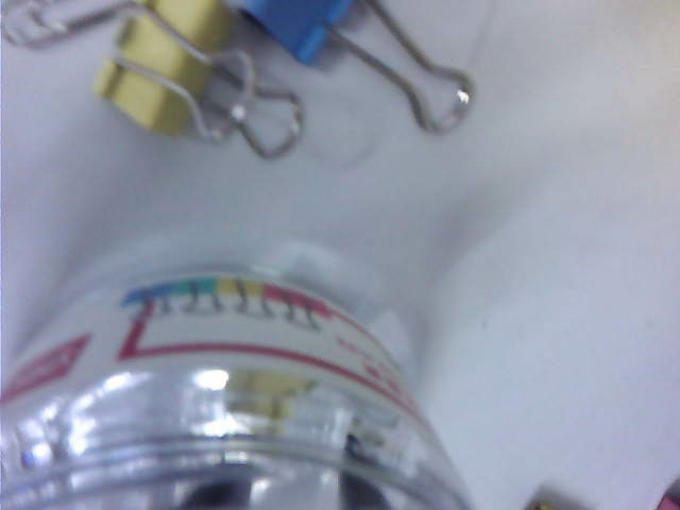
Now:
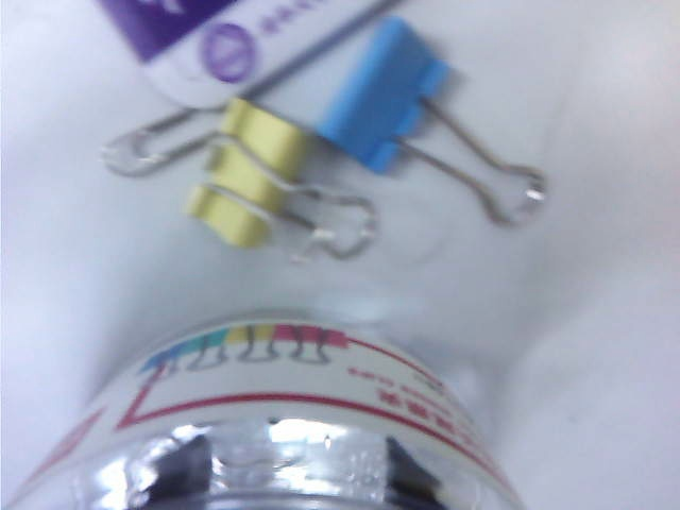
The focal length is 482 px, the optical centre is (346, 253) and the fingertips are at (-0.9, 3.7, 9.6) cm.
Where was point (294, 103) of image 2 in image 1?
out of view
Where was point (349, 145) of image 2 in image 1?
[276, 26]
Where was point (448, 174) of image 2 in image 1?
[379, 72]
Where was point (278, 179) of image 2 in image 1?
[199, 52]
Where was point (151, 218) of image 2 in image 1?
[53, 97]
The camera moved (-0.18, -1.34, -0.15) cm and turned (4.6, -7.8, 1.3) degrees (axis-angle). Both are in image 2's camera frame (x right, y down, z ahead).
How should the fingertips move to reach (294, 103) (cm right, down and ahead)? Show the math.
Match in image 1: out of view, so can't triangulate
Depth by eye ≈ 9.8 cm
Right of the camera = (x - centre x) · depth / focal length = (294 - 346) · 9.8 / 482 = -1.1 cm
Down from the camera = (y - centre y) · depth / focal length = (103 - 253) · 9.8 / 482 = -3.0 cm
Offset = (right, down, depth) - fingertips = (-1.1, -3.0, 9.8) - (-0.9, 3.7, 9.6) = (-0.2, -6.7, 0.2) cm
Is that point where the fingertips would close? no
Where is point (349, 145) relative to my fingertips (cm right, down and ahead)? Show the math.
Match in image 1: (276, 26)
Lens distortion: small
Without the rotation = (276, 26) rotated by (-4.6, 7.8, -1.3) degrees = (339, 75)
Disparity in y = 75 - 145 = -70 px
Pixels from centre = 75 - 253 = -178 px
Depth = (focal length · move down - pixels from centre · move ahead) / disparity = (482 · (-1.34) - (-178) · (-0.15)) / (-70) = (-645.88 - 26.7) / (-70) = -672.58 / (-70) = 9.6 cm
Right of the camera = (x - centre x) · depth / focal length = (349 - 346) · 9.6 / 482 = 0.1 cm
Down from the camera = (y - centre y) · depth / focal length = (145 - 253) · 9.6 / 482 = -2.2 cm
Offset = (right, down, depth) - fingertips = (0.1, -2.2, 9.6) - (-0.9, 3.7, 9.6) = (1.0, -5.9, 0.0) cm
Is that point where the fingertips would close? no
